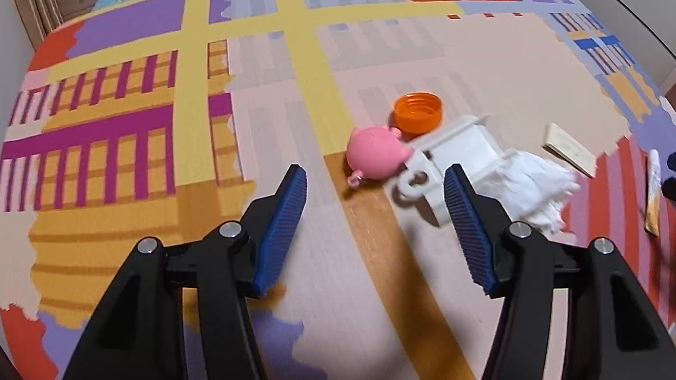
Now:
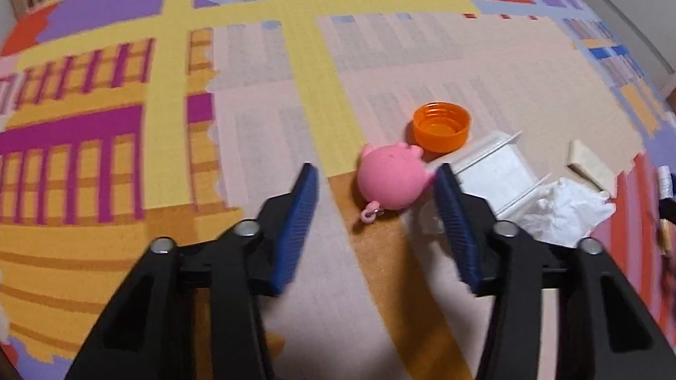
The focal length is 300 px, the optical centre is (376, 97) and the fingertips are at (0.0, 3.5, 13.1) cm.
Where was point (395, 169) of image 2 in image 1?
[375, 145]
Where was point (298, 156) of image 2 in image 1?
[300, 141]
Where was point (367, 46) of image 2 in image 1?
[358, 49]
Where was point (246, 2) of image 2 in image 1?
[254, 16]
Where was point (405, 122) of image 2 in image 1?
[389, 111]
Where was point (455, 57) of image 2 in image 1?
[437, 55]
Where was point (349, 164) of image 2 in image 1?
[342, 145]
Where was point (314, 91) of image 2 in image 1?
[313, 88]
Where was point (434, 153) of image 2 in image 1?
[412, 134]
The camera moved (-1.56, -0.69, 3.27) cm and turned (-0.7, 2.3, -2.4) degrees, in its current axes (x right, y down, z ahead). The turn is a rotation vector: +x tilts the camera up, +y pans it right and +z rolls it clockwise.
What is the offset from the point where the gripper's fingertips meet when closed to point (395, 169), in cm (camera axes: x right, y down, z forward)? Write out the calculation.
Match in image 1: (375, 145)
Lens distortion: small
With the camera's turn undone = (375, 145) rotated by (0.7, -2.3, 2.4) degrees = (361, 141)
Disparity in x = 361 − 395 = -34 px
Pixels from centre = 361 − 376 = -15 px
Depth = (focal length × move right − pixels from centre × move ahead) / disparity = (300 × (-1.56) − (-15) × 3.27) / (-34) = (-468 − (-49.05)) / (-34) = -418.95 / (-34) = 12.3 cm
Right of the camera = (x − centre x) × depth / focal length = (395 − 376) × 12.3 / 300 = 0.8 cm
Down from the camera = (y − centre y) × depth / focal length = (169 − 97) × 12.3 / 300 = 3.0 cm
From the fingertips = (right, down, depth) − fingertips = (0.8, 3.0, 12.3) − (0.0, 3.5, 13.1) = (0.8, -0.5, -0.8) cm
If I closed now, would that point be between the fingertips? yes
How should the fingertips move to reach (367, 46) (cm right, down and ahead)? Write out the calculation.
Match in image 1: (358, 49)
Lens distortion: small
With the camera's turn undone = (358, 49) rotated by (0.7, -2.3, 2.4) degrees = (348, 44)
Disparity in x = 348 − 367 = -19 px
Pixels from centre = 348 − 376 = -28 px
Depth = (focal length × move right − pixels from centre × move ahead) / disparity = (300 × (-1.56) − (-28) × 3.27) / (-19) = (-468 − (-91.56)) / (-19) = -376.44 / (-19) = 19.8 cm
Right of the camera = (x − centre x) × depth / focal length = (367 − 376) × 19.8 / 300 = -0.6 cm
Down from the camera = (y − centre y) × depth / focal length = (46 − 97) × 19.8 / 300 = -3.4 cm
From the fingertips = (right, down, depth) − fingertips = (-0.6, -3.4, 19.8) − (0.0, 3.5, 13.1) = (-0.6, -6.9, 6.7) cm
If I closed now, would that point be between the fingertips? no
